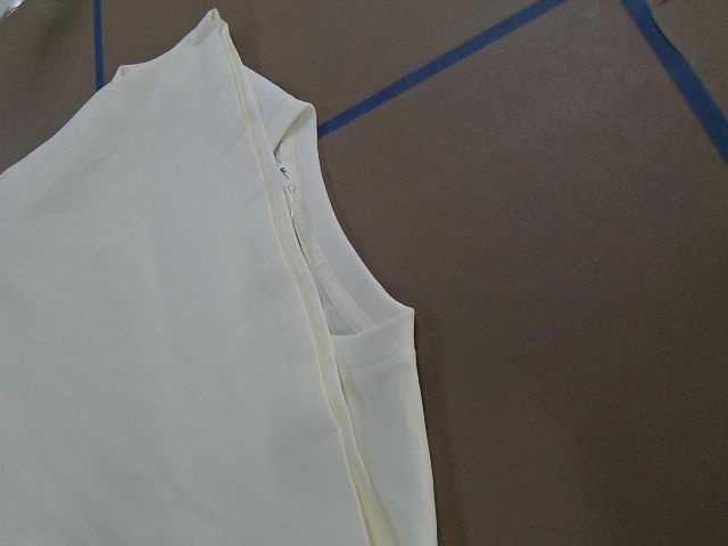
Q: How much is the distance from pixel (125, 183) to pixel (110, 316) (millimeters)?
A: Approximately 114 millimetres
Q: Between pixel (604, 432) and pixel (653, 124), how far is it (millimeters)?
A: Approximately 150 millimetres
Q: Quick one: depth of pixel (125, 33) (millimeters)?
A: Approximately 500 millimetres
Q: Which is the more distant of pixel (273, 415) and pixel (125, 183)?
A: Pixel (125, 183)
